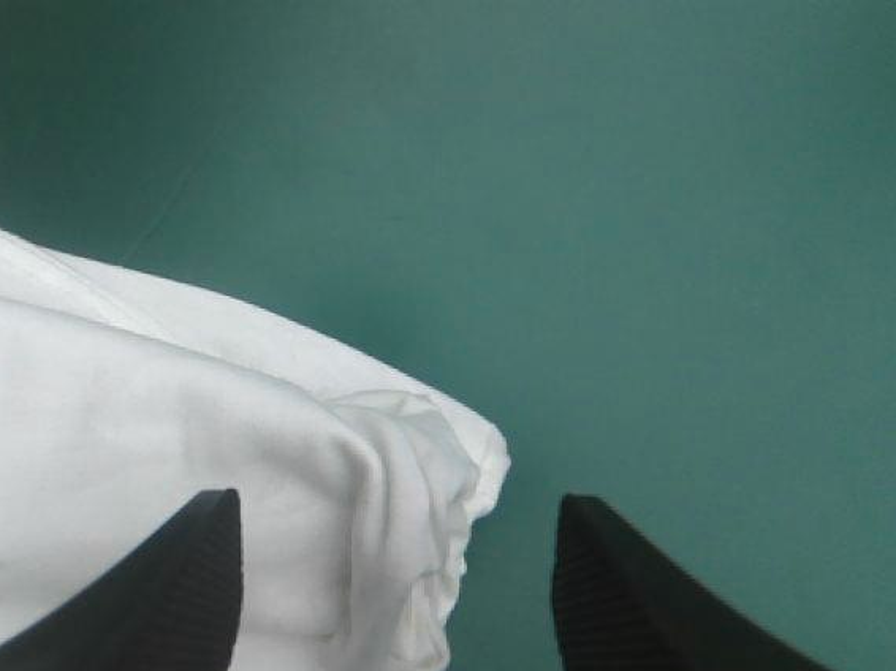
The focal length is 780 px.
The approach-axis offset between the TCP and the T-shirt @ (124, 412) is 1.8 in.
